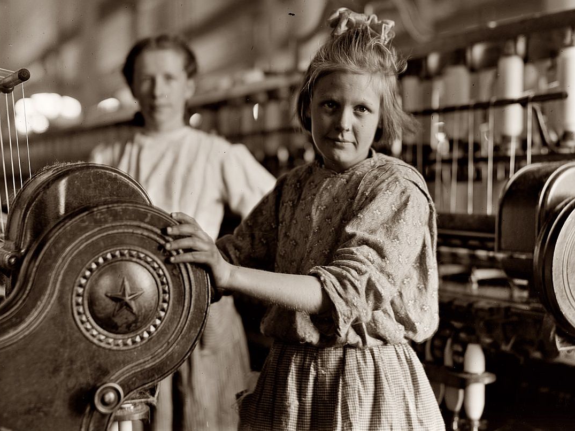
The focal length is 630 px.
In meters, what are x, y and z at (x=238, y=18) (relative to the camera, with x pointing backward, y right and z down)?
(-2.40, -0.18, -0.75)

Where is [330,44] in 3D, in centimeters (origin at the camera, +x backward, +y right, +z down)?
(-125, 9, -34)

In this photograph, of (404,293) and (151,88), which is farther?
(151,88)

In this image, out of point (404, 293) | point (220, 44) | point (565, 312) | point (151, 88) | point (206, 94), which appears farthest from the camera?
point (206, 94)

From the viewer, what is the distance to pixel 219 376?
2.00m

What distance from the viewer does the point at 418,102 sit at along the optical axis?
267cm

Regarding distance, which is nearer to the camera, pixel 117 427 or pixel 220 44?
pixel 117 427

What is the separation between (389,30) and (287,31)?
1.92 m

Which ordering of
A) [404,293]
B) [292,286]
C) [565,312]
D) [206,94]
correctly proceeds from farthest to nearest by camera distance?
[206,94] > [565,312] > [404,293] > [292,286]

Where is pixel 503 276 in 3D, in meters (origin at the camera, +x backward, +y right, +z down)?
(-2.33, 0.79, 0.22)

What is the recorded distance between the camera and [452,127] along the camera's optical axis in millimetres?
2537

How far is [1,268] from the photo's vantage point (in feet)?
3.53

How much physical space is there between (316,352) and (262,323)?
0.15 meters

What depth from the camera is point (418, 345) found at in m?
2.10

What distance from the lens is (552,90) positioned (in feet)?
7.12

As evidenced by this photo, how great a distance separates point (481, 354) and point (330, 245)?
969mm

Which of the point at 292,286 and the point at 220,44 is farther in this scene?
the point at 220,44

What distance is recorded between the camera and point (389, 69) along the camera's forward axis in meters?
1.26

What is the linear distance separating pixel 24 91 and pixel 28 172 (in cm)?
14

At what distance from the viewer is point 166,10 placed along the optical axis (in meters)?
1.71

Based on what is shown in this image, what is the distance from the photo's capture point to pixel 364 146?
1.26m

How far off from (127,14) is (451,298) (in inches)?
51.9

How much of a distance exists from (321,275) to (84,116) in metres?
0.72
